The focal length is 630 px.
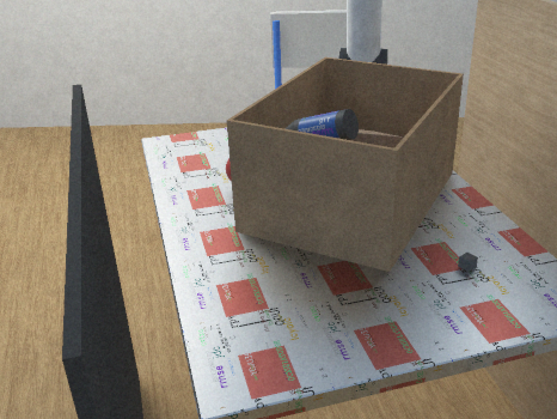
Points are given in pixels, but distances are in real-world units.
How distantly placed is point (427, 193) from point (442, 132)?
12.0cm

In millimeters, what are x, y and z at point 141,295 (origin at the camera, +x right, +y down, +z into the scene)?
(-497, 310, 2314)

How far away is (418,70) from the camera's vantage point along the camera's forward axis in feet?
4.179

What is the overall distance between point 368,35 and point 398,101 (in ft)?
0.727

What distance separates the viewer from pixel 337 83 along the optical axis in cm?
137.5

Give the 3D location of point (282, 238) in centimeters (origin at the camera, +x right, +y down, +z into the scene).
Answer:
(0.7, 5.2, 112.7)

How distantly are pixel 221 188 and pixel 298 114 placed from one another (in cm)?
22.2

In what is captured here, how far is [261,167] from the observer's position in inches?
42.35

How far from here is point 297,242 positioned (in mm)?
1114

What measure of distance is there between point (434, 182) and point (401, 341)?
0.413 meters

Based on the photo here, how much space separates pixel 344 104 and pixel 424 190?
1.088 ft

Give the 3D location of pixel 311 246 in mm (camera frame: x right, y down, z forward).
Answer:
(57, 64, 1103)

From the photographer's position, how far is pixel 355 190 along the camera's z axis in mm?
1006

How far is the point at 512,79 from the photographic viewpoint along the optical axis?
5.097 feet

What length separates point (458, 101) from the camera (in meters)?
1.251

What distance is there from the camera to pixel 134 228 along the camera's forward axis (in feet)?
8.950

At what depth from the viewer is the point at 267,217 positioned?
1.121m
